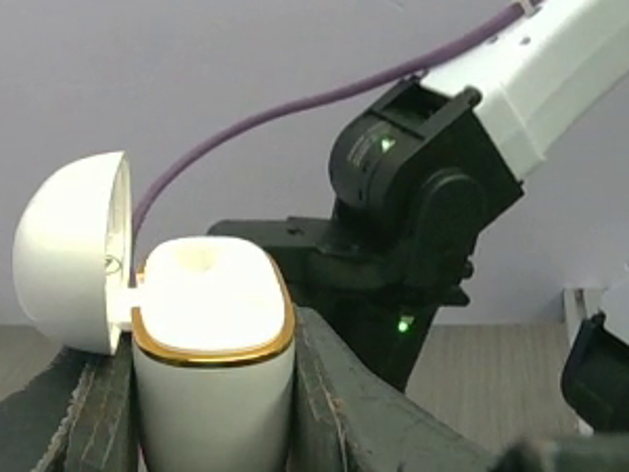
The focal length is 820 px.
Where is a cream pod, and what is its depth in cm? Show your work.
Location: (210, 312)
Edge pixels: (60, 169), (283, 464)
Size in pixels = √((283 - 60)² + (464 - 169)²) = 370 px
Real size ≈ 5.2 cm
Distance from the camera = focal length · real size / size in pixels = 820 · 5.2 / 370 = 11.5 cm
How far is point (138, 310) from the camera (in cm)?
11.5
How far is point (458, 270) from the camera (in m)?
0.379
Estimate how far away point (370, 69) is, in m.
0.785
